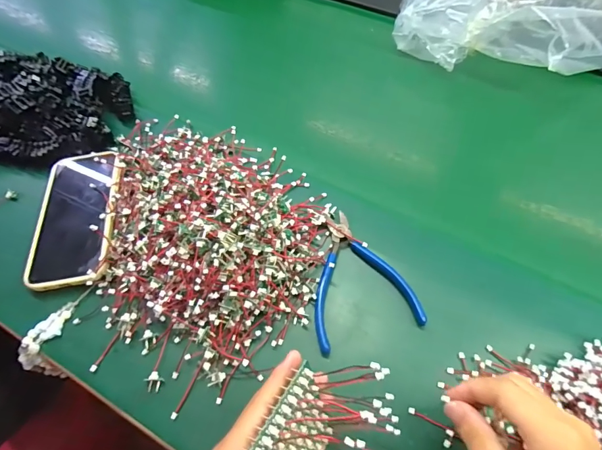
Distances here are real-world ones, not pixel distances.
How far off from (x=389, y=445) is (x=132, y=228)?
0.319 m

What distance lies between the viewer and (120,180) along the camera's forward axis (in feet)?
1.495

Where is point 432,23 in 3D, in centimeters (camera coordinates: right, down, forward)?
(19.9, -30.5, 57.5)

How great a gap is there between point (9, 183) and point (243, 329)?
0.357 meters

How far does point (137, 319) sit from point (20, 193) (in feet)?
0.787

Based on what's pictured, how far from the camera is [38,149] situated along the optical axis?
0.483 meters

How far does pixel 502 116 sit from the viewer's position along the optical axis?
86.8 cm

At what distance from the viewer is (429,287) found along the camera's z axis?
40.9 centimetres

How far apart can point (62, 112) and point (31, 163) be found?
77 mm

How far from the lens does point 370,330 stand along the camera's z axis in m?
0.370

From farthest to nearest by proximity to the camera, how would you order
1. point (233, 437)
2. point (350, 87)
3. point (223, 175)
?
1. point (350, 87)
2. point (223, 175)
3. point (233, 437)

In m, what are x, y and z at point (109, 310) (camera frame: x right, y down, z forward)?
(-0.185, 0.083, 0.384)

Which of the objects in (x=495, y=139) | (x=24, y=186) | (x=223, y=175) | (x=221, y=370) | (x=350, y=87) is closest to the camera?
(x=221, y=370)

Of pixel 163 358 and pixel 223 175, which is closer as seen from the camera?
pixel 163 358

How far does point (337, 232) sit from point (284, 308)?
9.8 centimetres

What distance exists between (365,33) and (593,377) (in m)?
0.795

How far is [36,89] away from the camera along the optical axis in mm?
507

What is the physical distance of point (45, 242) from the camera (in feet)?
1.383

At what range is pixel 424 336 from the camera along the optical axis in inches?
14.37

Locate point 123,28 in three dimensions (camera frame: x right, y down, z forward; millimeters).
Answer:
(-503, -559, 1111)

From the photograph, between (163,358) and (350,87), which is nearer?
(163,358)

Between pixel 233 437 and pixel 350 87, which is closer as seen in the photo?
pixel 233 437

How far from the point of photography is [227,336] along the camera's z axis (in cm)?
36.0
